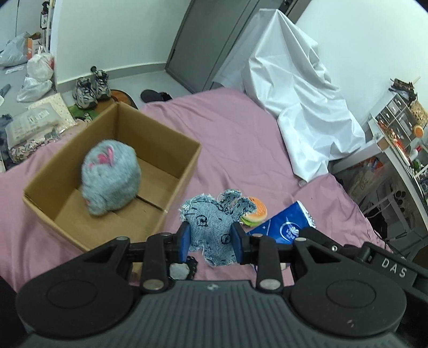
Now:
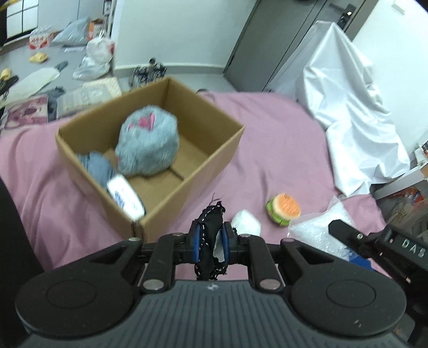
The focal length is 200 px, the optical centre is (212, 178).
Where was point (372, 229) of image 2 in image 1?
[337, 209]
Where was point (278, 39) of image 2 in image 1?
[218, 28]
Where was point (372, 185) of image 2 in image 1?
[329, 161]
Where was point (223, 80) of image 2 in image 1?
[166, 76]
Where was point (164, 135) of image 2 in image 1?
[127, 169]
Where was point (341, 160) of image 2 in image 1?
[296, 146]
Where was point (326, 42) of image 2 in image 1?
[270, 29]
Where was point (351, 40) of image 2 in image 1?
[295, 22]
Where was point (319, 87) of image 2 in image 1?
[266, 75]
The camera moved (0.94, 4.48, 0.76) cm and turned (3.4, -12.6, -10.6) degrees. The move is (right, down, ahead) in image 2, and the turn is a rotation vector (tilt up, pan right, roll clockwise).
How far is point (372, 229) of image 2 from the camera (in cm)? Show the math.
Match in image 1: (337, 209)
Lens distortion: too large to triangulate
Depth by eye ≈ 37.3 cm
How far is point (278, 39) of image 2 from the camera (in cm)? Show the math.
Match in image 1: (218, 28)
Lens distortion: too large to triangulate
Depth by eye ≈ 103.8 cm
